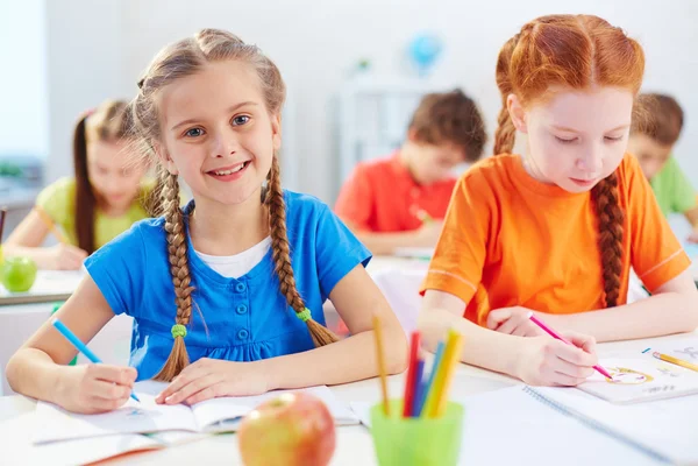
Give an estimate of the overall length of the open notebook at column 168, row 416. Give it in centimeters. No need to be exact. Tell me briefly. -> It's 35cm long.
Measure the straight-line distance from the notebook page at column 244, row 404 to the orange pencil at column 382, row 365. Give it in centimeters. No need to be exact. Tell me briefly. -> Roughly 32cm in a straight line.
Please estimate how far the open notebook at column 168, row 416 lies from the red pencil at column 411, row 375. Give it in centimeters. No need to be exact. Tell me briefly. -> I get 37cm.
